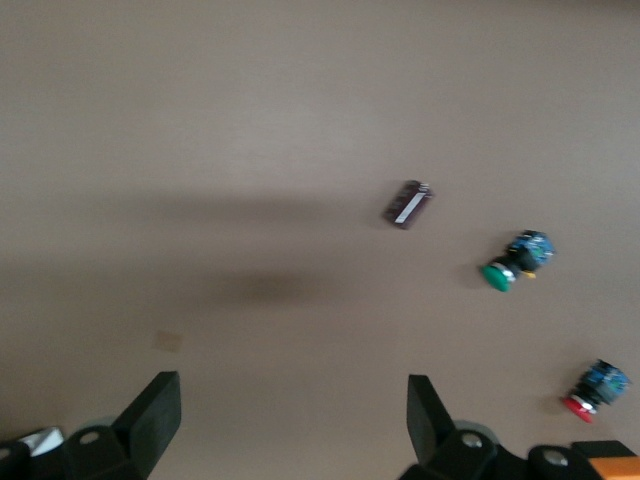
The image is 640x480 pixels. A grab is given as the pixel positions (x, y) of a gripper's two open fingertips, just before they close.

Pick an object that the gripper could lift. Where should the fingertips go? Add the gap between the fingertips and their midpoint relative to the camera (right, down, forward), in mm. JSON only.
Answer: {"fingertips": [[390, 191], [422, 216]], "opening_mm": 49, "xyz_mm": [96, -43, 444]}

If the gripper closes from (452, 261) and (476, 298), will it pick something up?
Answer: No

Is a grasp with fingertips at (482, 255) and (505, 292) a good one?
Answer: Yes

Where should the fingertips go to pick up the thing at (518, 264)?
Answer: [[501, 242], [527, 279]]

